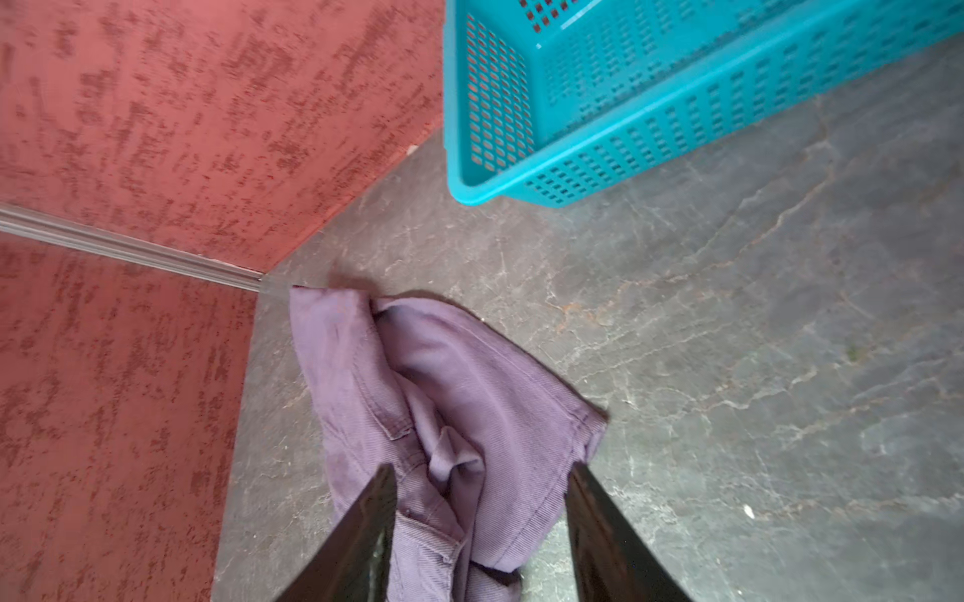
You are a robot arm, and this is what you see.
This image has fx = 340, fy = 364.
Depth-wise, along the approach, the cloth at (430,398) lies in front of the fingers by two hundred sixteen millimetres.
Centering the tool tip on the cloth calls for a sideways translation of fifty-two millimetres left.
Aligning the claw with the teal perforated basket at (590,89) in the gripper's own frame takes one hundred seven millimetres right and one hundred nine millimetres up.
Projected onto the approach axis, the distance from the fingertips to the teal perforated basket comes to three hundred thirteen millimetres.
